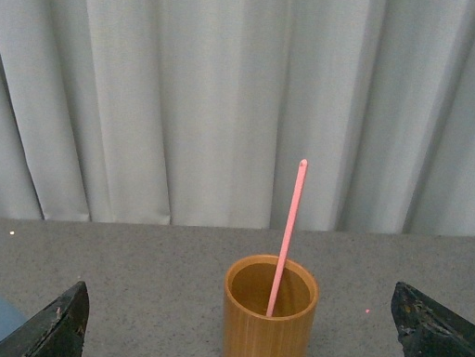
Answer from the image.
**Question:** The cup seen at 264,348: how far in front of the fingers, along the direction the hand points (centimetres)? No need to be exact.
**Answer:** approximately 13 cm

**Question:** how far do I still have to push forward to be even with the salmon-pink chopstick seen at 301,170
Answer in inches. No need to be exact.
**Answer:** approximately 9 in

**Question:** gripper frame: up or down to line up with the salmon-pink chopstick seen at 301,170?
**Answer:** down

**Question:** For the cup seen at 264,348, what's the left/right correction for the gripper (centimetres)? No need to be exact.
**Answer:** 4 cm right

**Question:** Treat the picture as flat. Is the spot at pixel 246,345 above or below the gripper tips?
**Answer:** below

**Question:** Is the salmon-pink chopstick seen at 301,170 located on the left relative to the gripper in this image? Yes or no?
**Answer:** no

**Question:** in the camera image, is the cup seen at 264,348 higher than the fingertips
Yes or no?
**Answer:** no

